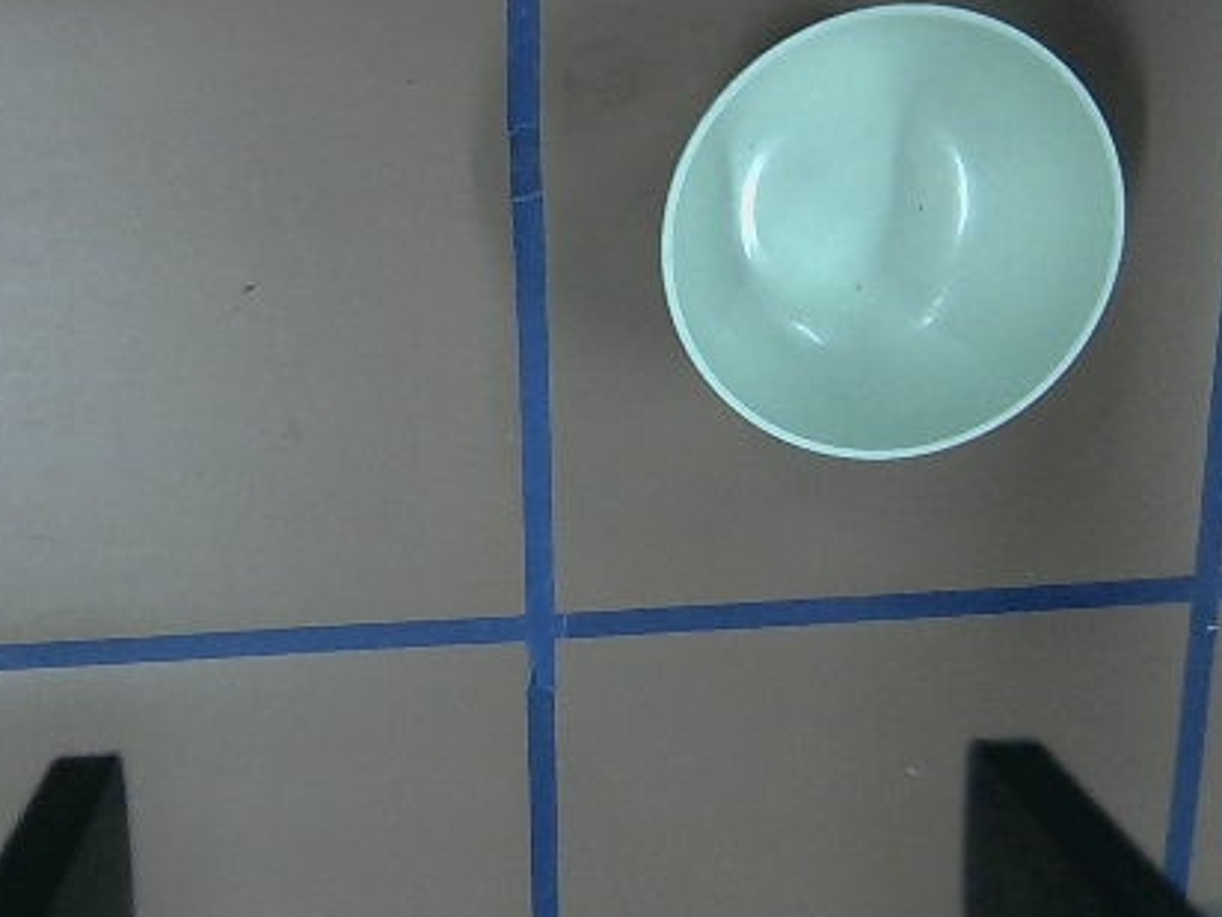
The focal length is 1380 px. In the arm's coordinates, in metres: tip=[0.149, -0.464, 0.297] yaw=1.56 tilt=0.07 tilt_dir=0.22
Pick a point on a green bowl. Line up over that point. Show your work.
Green bowl: at (894, 221)
Spot straight below the gripper: (458, 293)
Error right in the picture: about 0.143 m
Error up in the picture: about 0.021 m
Picture right, in the arm's axes = (cos(yaw), sin(yaw)) = (cos(1.56), sin(1.56)) = (0.011, 1.000)
Picture up, in the arm's axes = (-sin(yaw), cos(yaw)) = (-1.000, 0.011)
Move = error right * picture right + error up * picture up = 0.143 * (0.011, 1.000) + 0.021 * (-1.000, 0.011) = (-0.019, 0.143) m
Goal = tip + move = (0.149, -0.464) + (-0.019, 0.143) = (0.130, -0.321) m
Length of the move = sqrt((-0.019)^2 + 0.143^2) = 0.144 m
Lined up already (within 0.02 m)? 0.144 >= 0.02, so no
